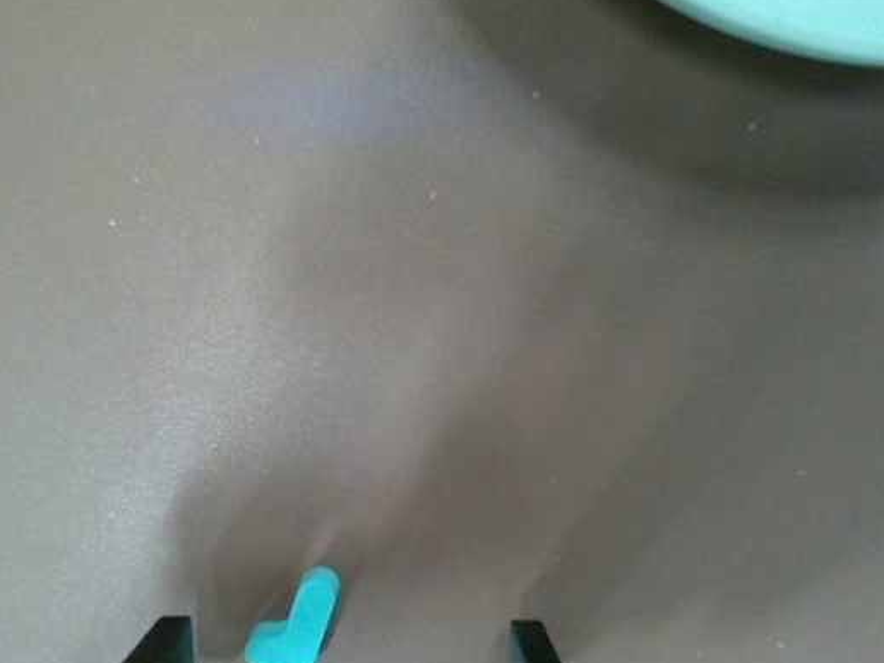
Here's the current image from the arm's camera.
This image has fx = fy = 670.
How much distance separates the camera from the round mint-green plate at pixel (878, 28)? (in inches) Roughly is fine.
About 4 inches.
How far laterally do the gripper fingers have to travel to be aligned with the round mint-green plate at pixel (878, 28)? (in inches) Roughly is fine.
4 inches right.
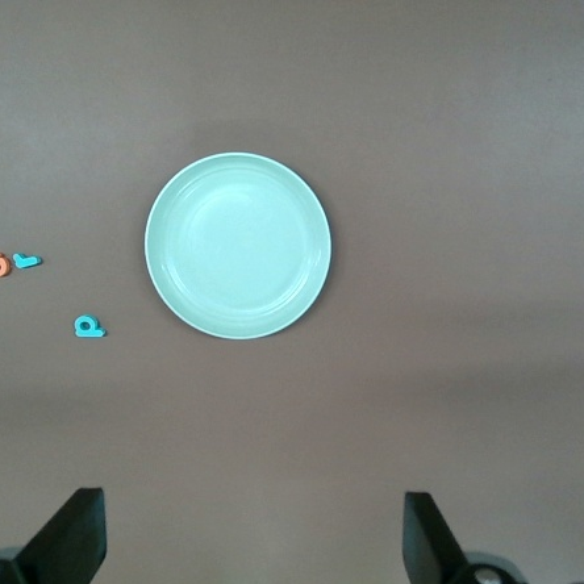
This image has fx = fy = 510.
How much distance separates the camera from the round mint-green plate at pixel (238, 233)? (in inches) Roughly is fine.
About 22 inches.
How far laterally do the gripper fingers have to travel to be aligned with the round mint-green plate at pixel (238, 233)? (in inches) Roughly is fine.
2 inches left.
